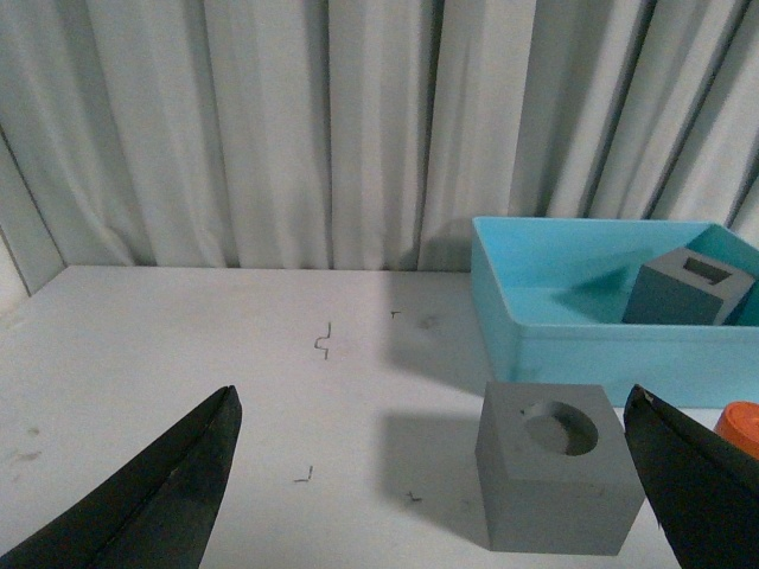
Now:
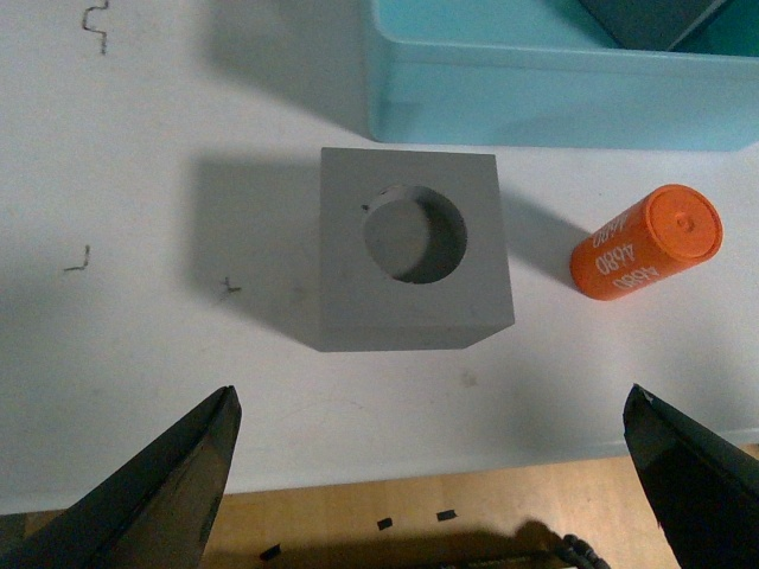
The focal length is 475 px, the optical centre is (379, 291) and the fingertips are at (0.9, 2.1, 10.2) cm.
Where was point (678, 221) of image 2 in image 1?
[756, 423]
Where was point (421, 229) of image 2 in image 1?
[562, 433]
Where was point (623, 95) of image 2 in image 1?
[679, 357]
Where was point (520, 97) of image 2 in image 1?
[606, 362]
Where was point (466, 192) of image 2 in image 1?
[588, 405]
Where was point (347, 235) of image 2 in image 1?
[514, 426]
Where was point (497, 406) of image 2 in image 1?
out of view
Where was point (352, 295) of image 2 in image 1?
[527, 460]
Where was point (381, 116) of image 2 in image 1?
[512, 381]
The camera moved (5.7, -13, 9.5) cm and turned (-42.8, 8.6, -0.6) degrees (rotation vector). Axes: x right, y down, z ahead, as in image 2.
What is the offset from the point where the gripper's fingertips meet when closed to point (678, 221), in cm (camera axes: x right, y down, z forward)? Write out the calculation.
Match in image 1: (756, 423)
Lens distortion: small
Corrected for the turn = (756, 423) rotated by (42.8, -8.6, 0.6) degrees = (674, 55)
Shift in y = 55 - 221 = -166 px
Pixels from centre = 55 - 291 = -236 px
Depth = (focal length × move down - pixels from centre × move ahead) / shift = (475 × (-13) - (-236) × 9.5) / (-166) = (-6175 - (-2242)) / (-166) = -3933 / (-166) = 23.7 cm
Right of the camera ≈ 15.1 cm
Down from the camera ≈ -3.6 cm
From the fingertips = (right, down, depth) - fingertips = (15.1, -3.6, 23.7) - (0.9, 2.1, 10.2) = (14.2, -5.7, 13.5) cm
If I closed now, would that point be between the fingertips? no
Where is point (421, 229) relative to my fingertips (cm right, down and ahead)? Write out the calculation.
Match in image 1: (562, 433)
Lens distortion: small
Corrected for the turn = (562, 433) rotated by (42.8, -8.6, 0.6) degrees = (491, 61)
Shift in y = 61 - 229 = -168 px
Pixels from centre = 61 - 291 = -230 px
Depth = (focal length × move down - pixels from centre × move ahead) / shift = (475 × (-13) - (-230) × 9.5) / (-168) = (-6175 - (-2185)) / (-168) = -3990 / (-168) = 23.8 cm
Right of the camera = (x - centre x) × depth / focal length = (421 - 379) × 23.8 / 475 = 2.1 cm
Down from the camera = (y - centre y) × depth / focal length = (229 - 291) × 23.8 / 475 = -3.1 cm
From the fingertips = (right, down, depth) - fingertips = (2.1, -3.1, 23.8) - (0.9, 2.1, 10.2) = (1.2, -5.2, 13.6) cm
If I closed now, would that point be between the fingertips? no
